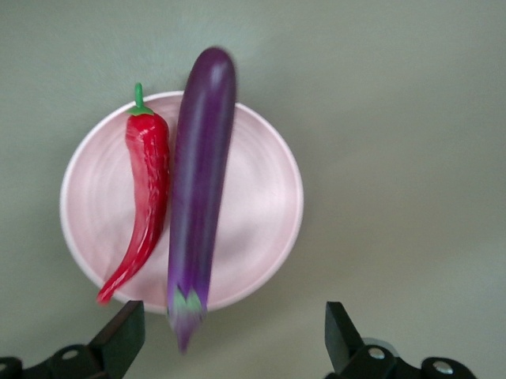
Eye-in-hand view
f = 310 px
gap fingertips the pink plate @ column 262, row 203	137 millimeters
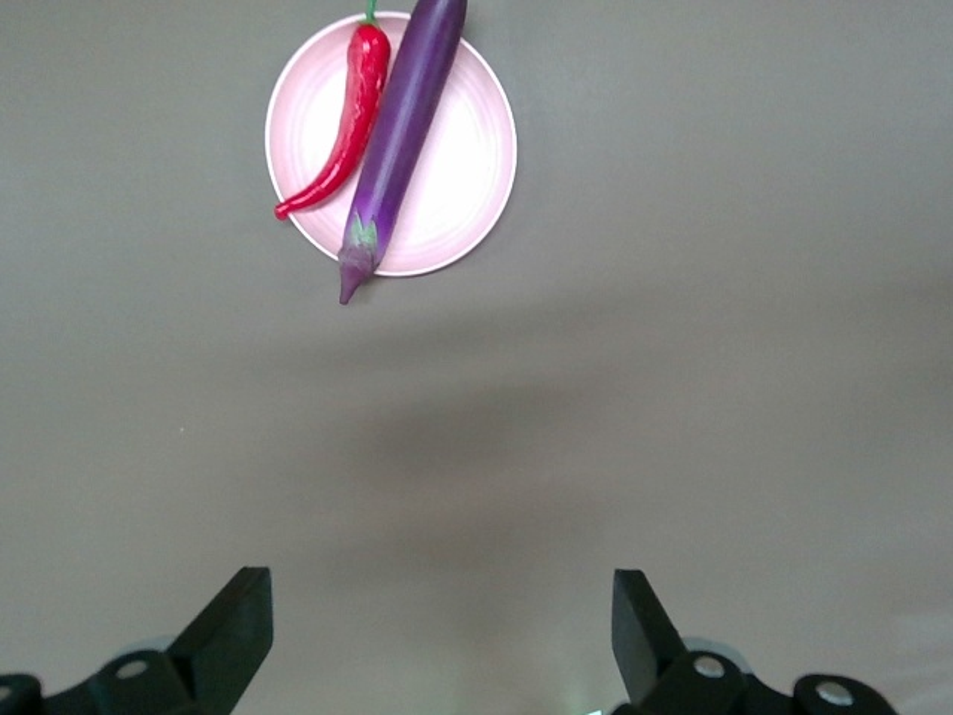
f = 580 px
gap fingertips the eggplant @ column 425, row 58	385 millimeters
